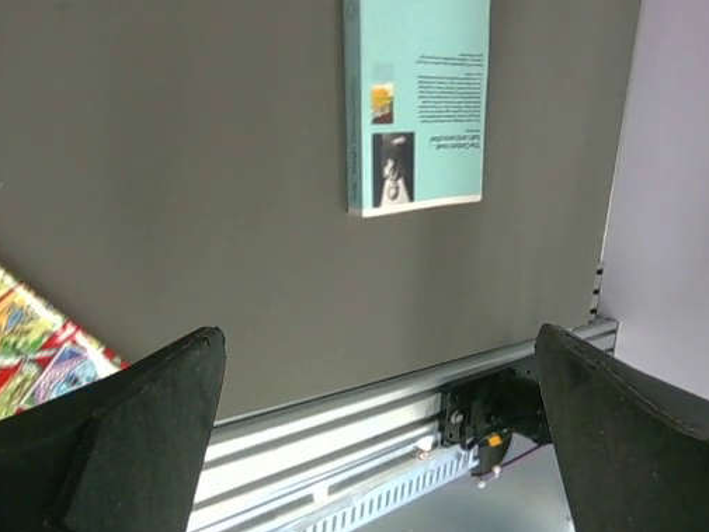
The camera sees point 336,504 at a depth of 48.1 centimetres.
As for point 458,233 and point 259,316, the farther away is point 458,233.
The distance from the camera to point 476,25 is 43.9 centimetres.
As the crow flies, point 259,316 to point 476,25 is 28.8 centimetres.
The estimated depth of point 40,354 from the camera is 28.9 centimetres.
Seen from the camera, point 445,185 lies at a depth of 45.9 centimetres.
In camera coordinates, point 120,463 has a depth of 9.2 centimetres.
